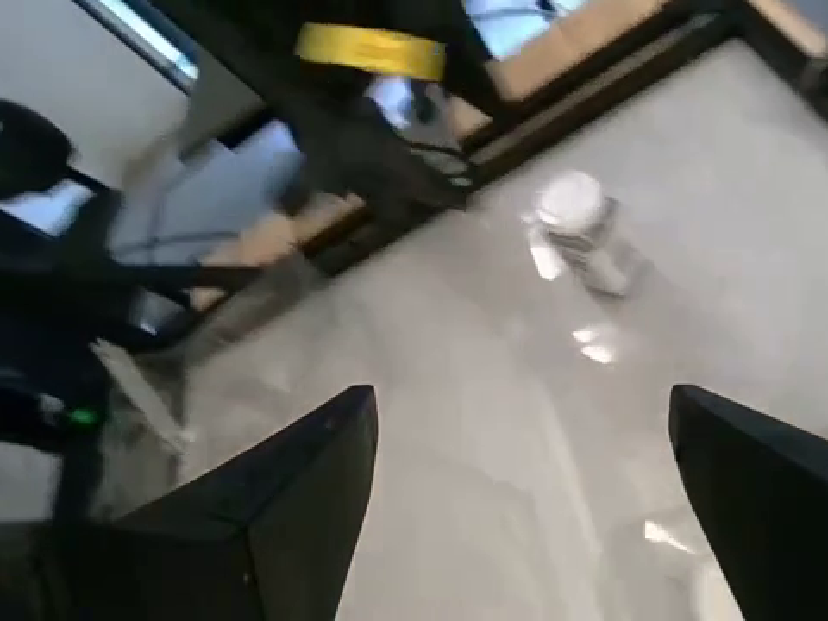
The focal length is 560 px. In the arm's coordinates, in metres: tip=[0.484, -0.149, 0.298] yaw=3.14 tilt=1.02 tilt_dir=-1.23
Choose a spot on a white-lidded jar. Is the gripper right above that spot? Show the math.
White-lidded jar: at (575, 207)
Where the gripper would land: (735, 580)
Error right in the picture ≈ -0.035 m
Error up in the picture ≈ 0.219 m
Picture right, in the arm's axes = (cos(yaw), sin(yaw)) = (cos(3.14), sin(3.14)) = (-1.000, 0.002)
Picture up, in the arm's axes = (-sin(yaw), cos(yaw)) = (-0.002, -1.000)
Move = error right × picture right + error up × picture up = -0.035 × (-1.000, 0.002) + 0.219 × (-0.002, -1.000) = (0.035, -0.219) m
Target = tip + move = (0.484, -0.149) + (0.035, -0.219) = (0.519, -0.368) m
Distance to move = √(0.035² + (-0.219)²) = 0.222 m
Lined up (within 0.02 m)? 0.222 ≥ 0.02, so no
